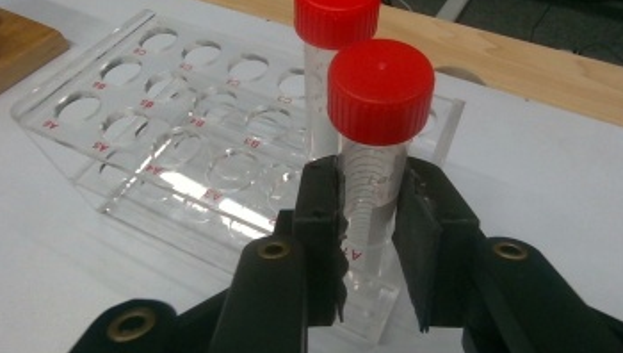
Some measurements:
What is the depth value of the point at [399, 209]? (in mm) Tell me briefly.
The depth of the point at [399, 209] is 93 mm.
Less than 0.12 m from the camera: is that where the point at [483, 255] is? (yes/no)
Yes.
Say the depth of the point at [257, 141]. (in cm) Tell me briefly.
The point at [257, 141] sits 14.1 cm from the camera.
